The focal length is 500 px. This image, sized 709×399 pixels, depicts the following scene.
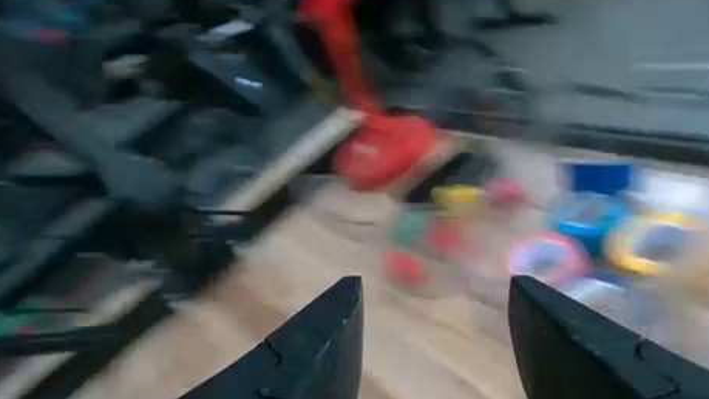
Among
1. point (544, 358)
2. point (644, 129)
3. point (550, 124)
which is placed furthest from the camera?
point (550, 124)

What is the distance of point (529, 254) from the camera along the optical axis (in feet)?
1.351

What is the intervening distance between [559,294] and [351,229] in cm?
54.3

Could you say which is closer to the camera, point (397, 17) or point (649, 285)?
point (649, 285)

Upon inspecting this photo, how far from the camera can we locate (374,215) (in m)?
0.628

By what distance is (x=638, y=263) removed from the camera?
0.343 m

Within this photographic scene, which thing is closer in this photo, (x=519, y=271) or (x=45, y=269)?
(x=519, y=271)

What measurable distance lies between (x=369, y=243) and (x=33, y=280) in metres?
0.828

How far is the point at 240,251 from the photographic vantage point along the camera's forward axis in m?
0.733

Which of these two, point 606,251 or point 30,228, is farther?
point 30,228

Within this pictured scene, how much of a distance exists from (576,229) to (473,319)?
4.54 inches

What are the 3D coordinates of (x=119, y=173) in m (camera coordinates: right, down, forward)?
(-0.294, -0.032, 0.653)

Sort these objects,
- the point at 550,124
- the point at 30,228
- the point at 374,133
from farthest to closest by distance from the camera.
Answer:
the point at 30,228 > the point at 374,133 > the point at 550,124

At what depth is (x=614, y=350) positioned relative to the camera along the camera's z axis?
2.64 inches

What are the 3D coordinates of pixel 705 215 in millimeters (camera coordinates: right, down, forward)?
(282, 13, 378)

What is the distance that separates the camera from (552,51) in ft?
9.220

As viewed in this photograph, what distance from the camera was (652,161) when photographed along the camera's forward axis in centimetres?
45.3

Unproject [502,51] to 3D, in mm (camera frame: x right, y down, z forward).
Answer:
(956, -947, 3155)

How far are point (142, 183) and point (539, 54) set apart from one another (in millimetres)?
2697

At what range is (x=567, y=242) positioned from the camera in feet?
1.302

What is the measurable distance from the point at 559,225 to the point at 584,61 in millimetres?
2471

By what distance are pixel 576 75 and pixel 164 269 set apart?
7.676 ft

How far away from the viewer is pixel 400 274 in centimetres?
51.3
